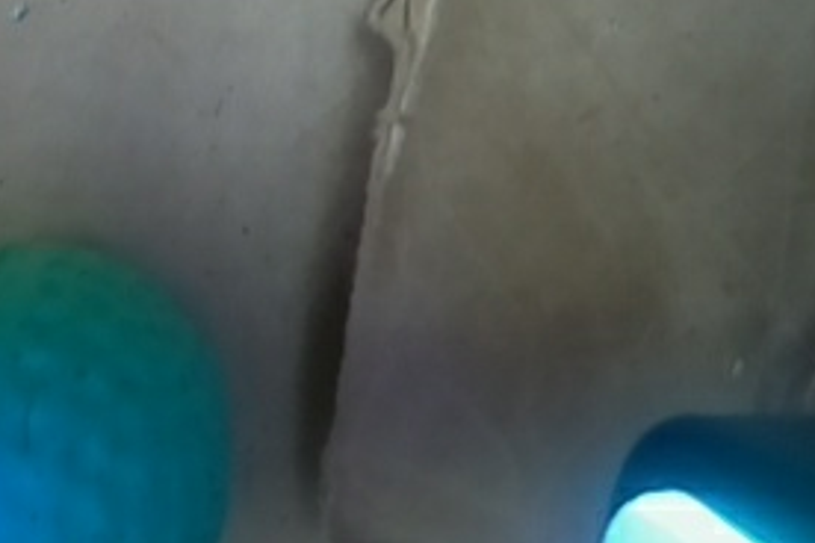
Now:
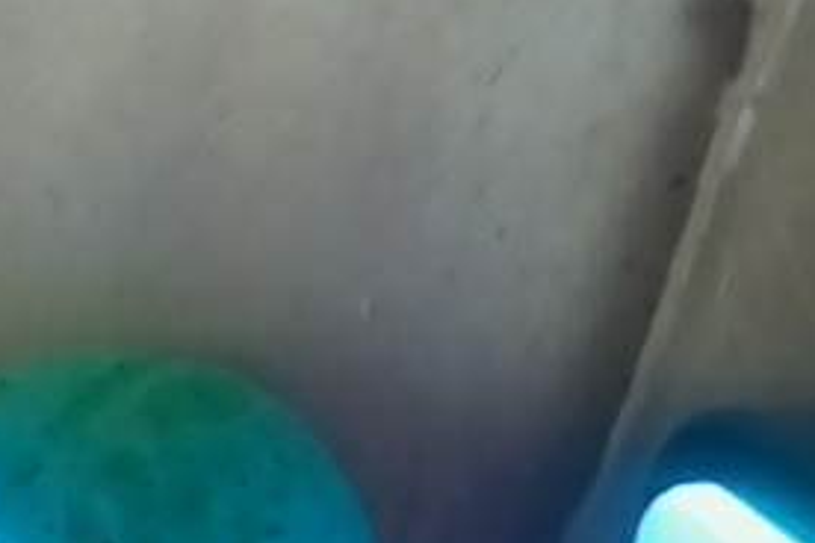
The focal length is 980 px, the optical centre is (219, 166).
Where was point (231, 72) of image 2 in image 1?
[2, 147]
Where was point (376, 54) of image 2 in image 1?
[117, 111]
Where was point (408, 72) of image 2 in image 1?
[146, 120]
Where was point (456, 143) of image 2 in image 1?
[195, 169]
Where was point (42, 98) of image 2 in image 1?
out of view
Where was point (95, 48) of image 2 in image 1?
out of view
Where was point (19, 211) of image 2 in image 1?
out of view
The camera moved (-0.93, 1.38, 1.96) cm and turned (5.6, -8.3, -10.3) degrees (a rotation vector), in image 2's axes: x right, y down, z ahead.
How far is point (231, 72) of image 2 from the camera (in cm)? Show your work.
Match in image 1: (2, 147)
Lens distortion: small
Corrected for the turn = (2, 147) rotated by (-5.6, 8.3, 10.3) degrees = (145, 217)
Shift in y = 217 - 72 = 145 px
Pixels from centre = 217 - 166 = 51 px
Depth = (focal length * move down - pixels from centre * move ahead) / shift = (980 * 1.38 - 51 * 1.96) / 145 = (1352.4 - 99.96) / 145 = 1252.44 / 145 = 8.6 cm
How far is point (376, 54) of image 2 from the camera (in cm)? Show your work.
Match in image 1: (117, 111)
Lens distortion: small
Corrected for the turn = (117, 111) rotated by (-5.6, 8.3, 10.3) degrees = (262, 202)
Shift in y = 202 - 54 = 148 px
Pixels from centre = 202 - 166 = 36 px
Depth = (focal length * move down - pixels from centre * move ahead) / shift = (980 * 1.38 - 36 * 1.96) / 148 = (1352.4 - 70.56) / 148 = 1281.84 / 148 = 8.7 cm
